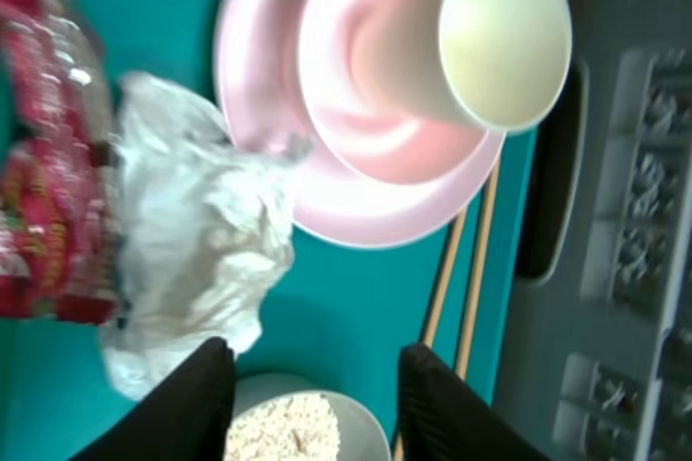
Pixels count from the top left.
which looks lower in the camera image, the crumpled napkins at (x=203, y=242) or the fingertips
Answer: The fingertips
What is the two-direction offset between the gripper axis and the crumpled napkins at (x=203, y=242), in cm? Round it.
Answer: Left by 5cm / down by 4cm
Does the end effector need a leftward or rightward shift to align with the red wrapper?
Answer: Left
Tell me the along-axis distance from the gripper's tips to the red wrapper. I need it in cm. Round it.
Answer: Approx. 10cm
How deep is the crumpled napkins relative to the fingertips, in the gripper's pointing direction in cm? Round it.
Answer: Approx. 11cm
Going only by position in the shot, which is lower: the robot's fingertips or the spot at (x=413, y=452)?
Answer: The spot at (x=413, y=452)
